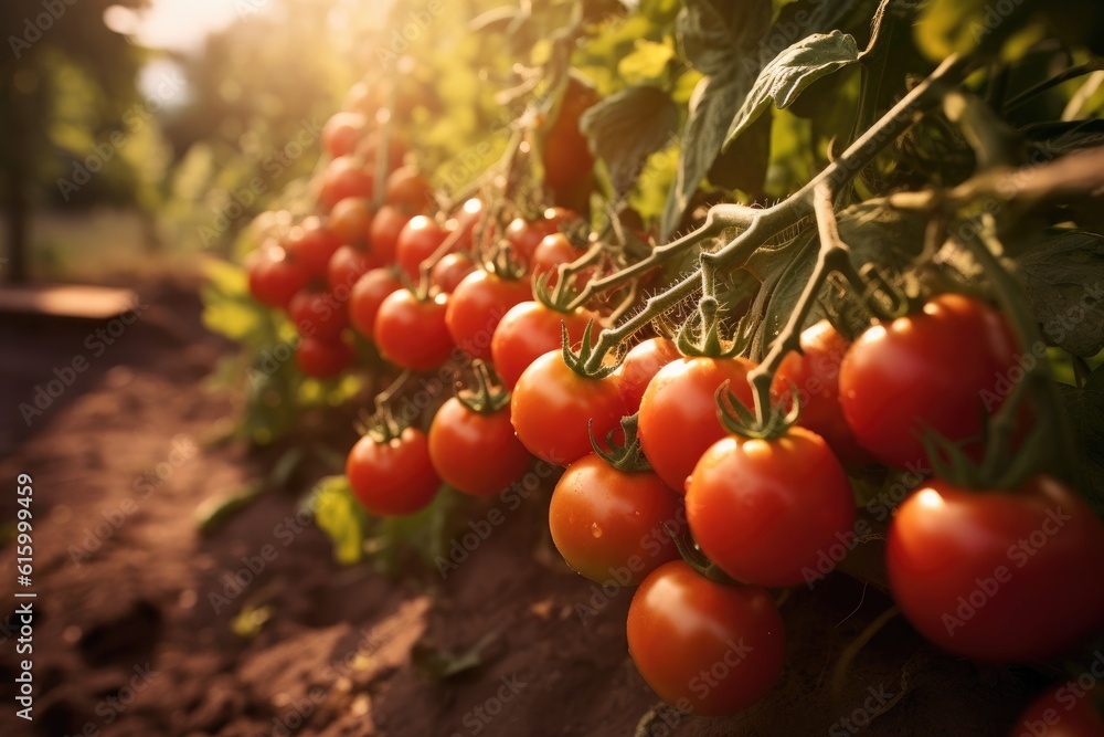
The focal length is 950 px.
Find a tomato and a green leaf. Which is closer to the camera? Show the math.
Tomato: at (927, 378), depth ≈ 20.9 cm
Green leaf: at (793, 75), depth ≈ 26.3 cm
Compare the depths: 20.9 < 26.3
Closer to the camera: tomato
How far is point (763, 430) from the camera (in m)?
0.22
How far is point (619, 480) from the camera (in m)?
0.27
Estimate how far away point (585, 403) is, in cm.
28.0
